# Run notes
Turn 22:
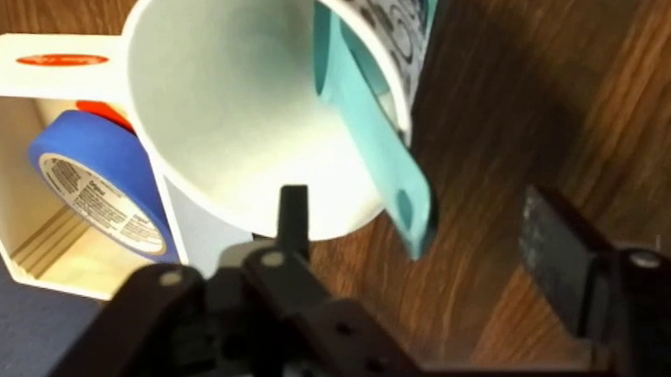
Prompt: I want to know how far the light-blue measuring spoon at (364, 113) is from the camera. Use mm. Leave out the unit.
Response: 178

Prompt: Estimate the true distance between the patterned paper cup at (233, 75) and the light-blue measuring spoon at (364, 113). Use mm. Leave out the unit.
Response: 60

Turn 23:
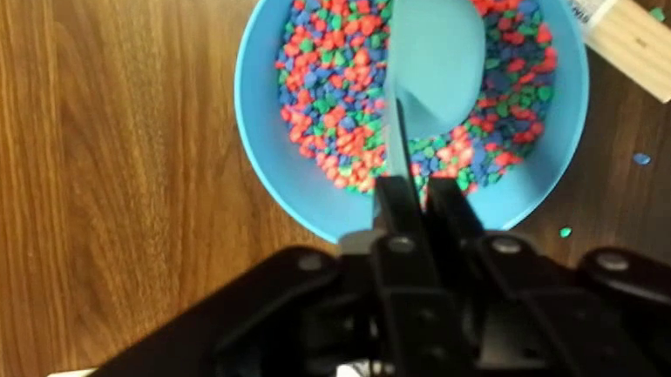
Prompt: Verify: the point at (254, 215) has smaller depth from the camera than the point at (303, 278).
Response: No

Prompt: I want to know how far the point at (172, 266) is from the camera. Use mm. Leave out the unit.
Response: 446

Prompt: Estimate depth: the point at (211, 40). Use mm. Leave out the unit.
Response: 392

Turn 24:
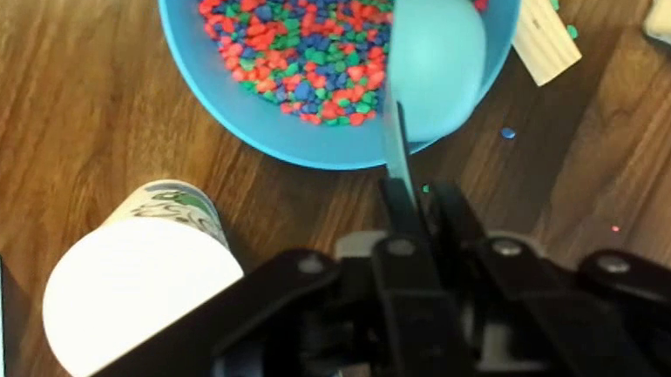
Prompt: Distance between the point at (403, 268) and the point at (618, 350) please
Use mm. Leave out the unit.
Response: 40

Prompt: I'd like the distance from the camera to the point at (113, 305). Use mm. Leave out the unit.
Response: 272

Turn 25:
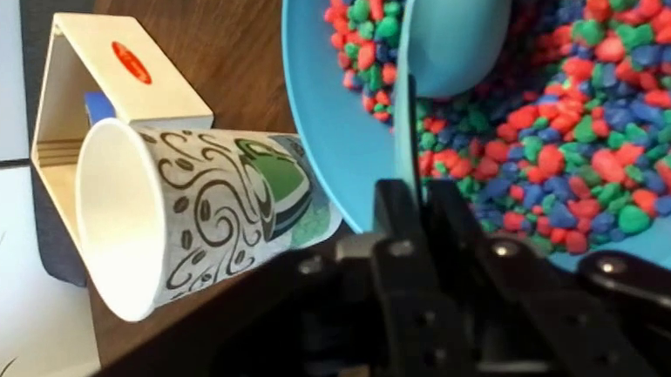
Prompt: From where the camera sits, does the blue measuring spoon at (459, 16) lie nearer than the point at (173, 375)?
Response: No

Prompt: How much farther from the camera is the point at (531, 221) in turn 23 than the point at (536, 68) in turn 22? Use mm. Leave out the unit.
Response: 140

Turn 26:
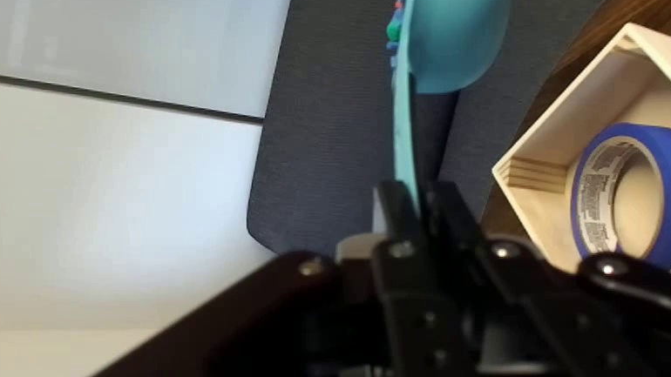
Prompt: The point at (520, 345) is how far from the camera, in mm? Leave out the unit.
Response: 108

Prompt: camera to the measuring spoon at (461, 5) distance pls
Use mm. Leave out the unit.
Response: 166

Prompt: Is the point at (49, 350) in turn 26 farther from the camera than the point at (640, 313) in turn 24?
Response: Yes

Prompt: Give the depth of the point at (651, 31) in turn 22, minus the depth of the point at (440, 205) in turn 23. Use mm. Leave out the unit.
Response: 84

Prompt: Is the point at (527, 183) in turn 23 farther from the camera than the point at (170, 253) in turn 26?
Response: No

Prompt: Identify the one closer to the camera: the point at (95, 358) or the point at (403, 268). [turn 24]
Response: point at (403, 268)

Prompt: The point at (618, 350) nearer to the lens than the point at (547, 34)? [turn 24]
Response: Yes

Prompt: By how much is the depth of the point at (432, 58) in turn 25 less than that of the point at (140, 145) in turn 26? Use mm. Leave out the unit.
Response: 1309

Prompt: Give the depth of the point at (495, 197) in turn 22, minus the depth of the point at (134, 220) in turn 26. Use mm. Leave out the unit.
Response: -1233

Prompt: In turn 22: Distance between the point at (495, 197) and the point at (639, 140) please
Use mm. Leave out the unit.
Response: 66

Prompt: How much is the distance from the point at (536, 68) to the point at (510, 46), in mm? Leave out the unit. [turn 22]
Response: 14

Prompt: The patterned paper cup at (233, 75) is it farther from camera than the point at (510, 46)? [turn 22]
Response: No

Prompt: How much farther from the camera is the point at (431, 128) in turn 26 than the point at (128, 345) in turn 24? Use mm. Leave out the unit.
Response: 1217

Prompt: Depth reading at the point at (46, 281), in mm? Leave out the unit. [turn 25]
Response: 1681

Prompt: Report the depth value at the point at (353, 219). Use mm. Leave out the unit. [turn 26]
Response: 1509

